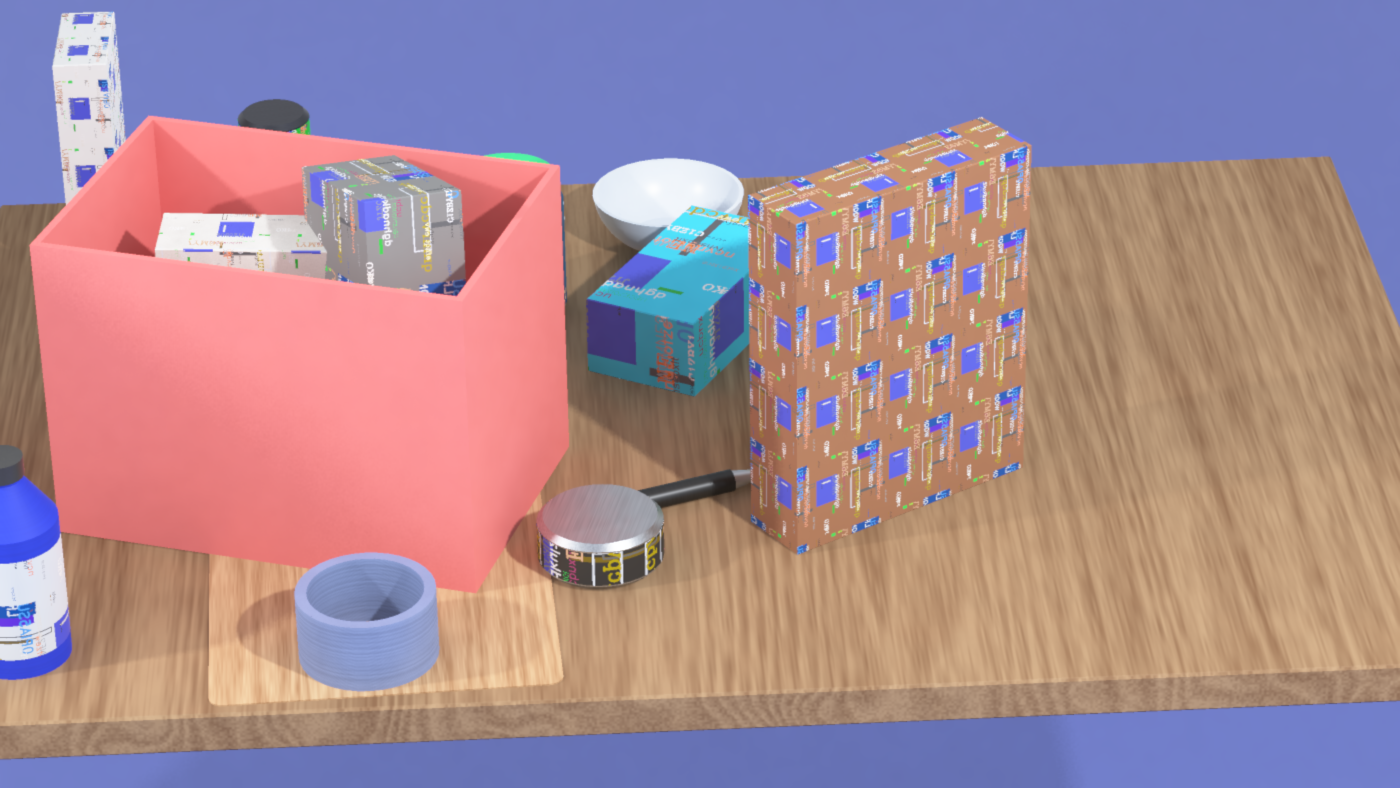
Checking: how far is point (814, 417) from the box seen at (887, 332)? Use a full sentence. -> The distance of point (814, 417) from the box seen at (887, 332) is about 0.07 meters.
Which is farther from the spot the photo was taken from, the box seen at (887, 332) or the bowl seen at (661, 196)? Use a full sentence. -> Of the pair the box seen at (887, 332) and the bowl seen at (661, 196), the one farther out is the bowl.
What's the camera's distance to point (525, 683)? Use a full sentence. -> The camera's distance to point (525, 683) comes out to 2.76 meters.
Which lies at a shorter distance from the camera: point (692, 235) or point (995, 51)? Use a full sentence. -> Between point (692, 235) and point (995, 51), the one more in the foreground is point (692, 235).
